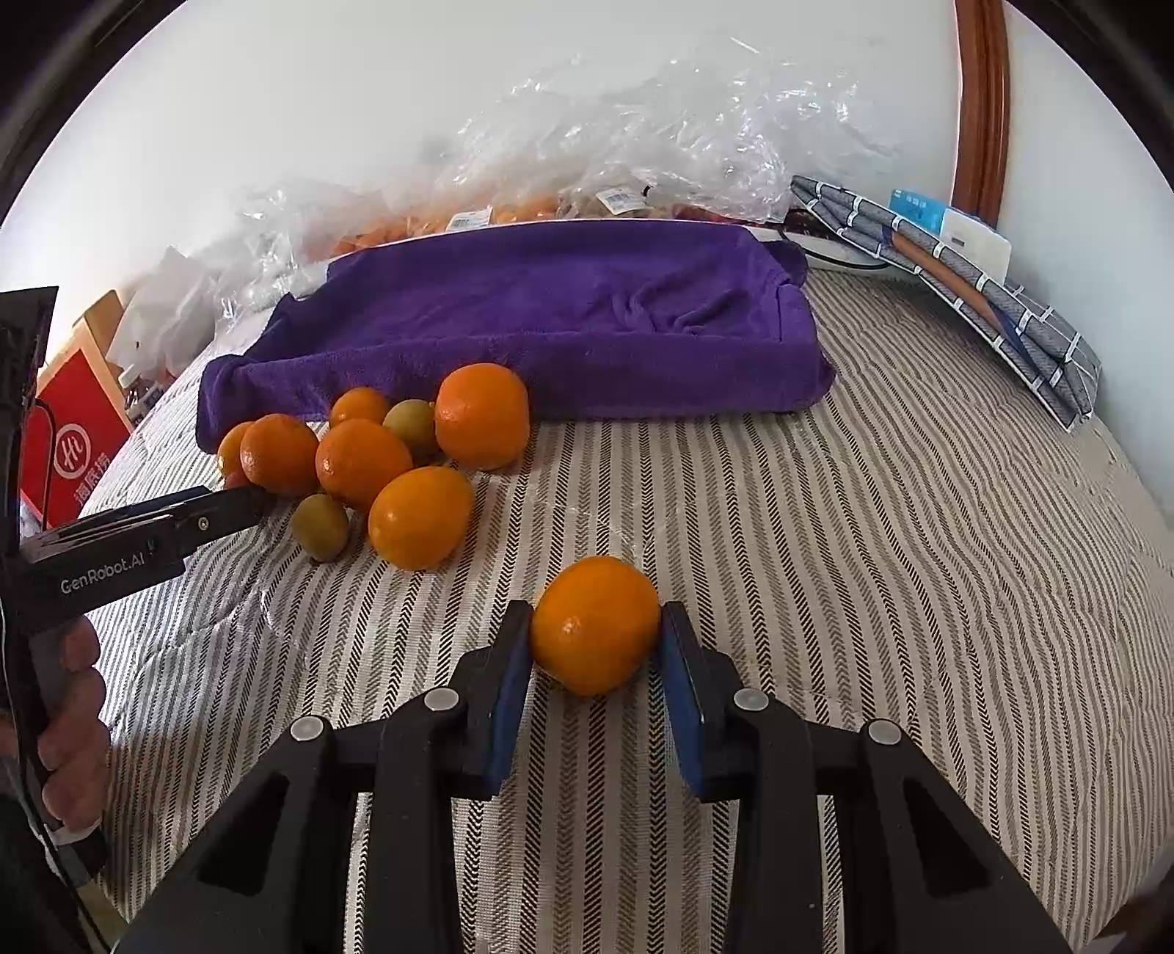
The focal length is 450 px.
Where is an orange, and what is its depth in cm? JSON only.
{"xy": [595, 625], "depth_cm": 10.1}
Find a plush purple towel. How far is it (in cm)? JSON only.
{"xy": [558, 315], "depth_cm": 25.7}
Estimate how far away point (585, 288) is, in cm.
27.8
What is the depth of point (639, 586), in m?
0.109
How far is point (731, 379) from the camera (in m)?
0.176
